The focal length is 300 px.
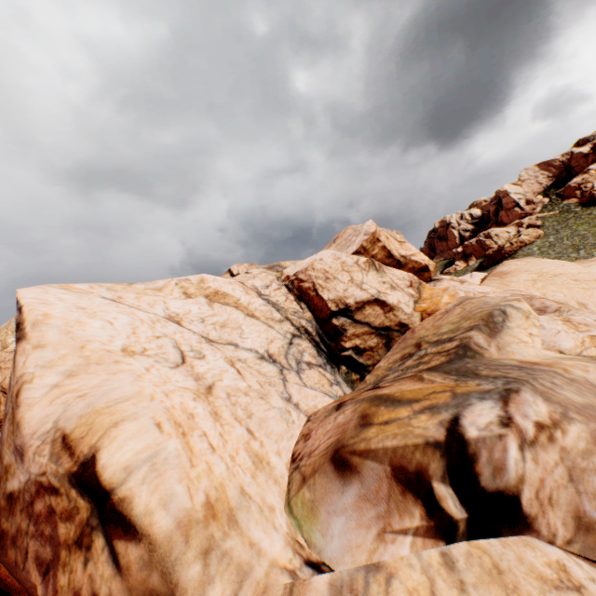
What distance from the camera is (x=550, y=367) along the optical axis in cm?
754

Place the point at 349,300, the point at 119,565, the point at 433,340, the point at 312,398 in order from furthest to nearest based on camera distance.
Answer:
1. the point at 349,300
2. the point at 312,398
3. the point at 433,340
4. the point at 119,565

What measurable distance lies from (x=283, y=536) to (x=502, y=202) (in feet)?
289

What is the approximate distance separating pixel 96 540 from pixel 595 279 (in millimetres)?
29412

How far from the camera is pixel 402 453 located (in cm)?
591

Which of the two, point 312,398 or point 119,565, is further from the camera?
point 312,398

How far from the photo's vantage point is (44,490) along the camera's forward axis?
5.54m

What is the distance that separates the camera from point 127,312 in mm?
10953

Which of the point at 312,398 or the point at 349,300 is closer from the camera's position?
the point at 312,398

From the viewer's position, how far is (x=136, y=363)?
8.50 m

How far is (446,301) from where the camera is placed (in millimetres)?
16547

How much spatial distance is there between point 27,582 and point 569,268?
31.5 metres

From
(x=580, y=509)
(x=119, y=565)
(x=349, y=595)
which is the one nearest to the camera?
(x=349, y=595)

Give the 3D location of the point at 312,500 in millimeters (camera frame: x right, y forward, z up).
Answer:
(310, 6391, -4344)

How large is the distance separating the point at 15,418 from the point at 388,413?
8112 millimetres

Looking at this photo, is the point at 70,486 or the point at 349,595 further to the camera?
the point at 70,486

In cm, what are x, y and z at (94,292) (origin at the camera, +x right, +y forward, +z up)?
(-799, 1170, 20)

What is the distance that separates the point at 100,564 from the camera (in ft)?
15.7

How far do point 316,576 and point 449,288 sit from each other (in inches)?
637

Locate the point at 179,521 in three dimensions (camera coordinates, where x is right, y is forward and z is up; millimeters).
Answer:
(-1852, 4648, -3479)

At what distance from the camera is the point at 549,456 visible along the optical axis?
5.07 metres

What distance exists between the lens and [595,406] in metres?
5.99

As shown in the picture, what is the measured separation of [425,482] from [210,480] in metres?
4.09
